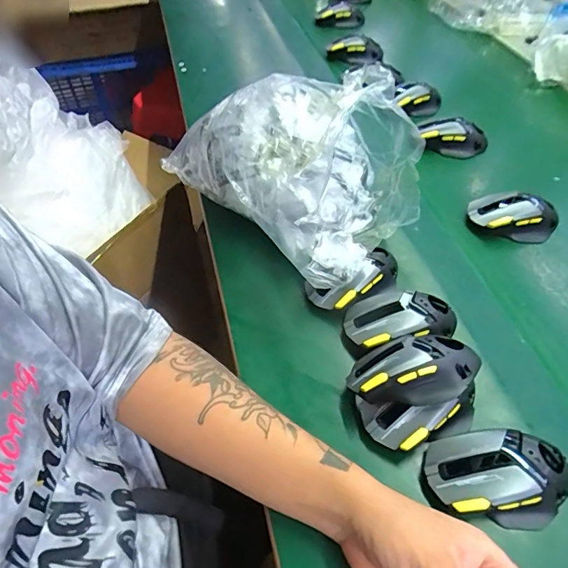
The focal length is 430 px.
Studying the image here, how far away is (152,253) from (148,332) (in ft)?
1.688

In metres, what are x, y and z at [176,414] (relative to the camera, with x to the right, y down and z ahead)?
(-0.091, 0.110, 0.361)

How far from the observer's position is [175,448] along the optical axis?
373mm

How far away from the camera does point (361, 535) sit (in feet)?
0.991

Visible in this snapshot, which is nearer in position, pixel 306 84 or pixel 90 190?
pixel 306 84

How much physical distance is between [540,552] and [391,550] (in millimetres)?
140

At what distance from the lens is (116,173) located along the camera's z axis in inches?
34.57

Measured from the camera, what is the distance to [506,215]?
0.527 meters

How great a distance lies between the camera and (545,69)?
30.66 inches

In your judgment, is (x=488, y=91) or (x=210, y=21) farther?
(x=210, y=21)

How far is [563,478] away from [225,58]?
3.585ft

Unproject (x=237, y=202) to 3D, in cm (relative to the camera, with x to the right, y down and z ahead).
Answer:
(-5.7, -10.0, 52.3)

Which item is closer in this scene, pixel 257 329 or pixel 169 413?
pixel 169 413

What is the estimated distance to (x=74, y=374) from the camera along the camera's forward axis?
31.7 centimetres

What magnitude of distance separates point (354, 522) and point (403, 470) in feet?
0.318

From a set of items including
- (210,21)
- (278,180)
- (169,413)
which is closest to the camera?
(169,413)

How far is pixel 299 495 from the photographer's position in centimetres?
32.8

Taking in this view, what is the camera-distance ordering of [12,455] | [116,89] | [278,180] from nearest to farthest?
[12,455], [278,180], [116,89]

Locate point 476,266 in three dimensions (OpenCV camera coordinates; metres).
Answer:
(0.239, -0.022, 0.530)

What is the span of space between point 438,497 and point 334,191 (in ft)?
1.076

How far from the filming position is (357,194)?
513mm

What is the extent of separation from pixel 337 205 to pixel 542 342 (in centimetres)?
26.5

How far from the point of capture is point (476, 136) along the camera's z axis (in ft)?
2.098
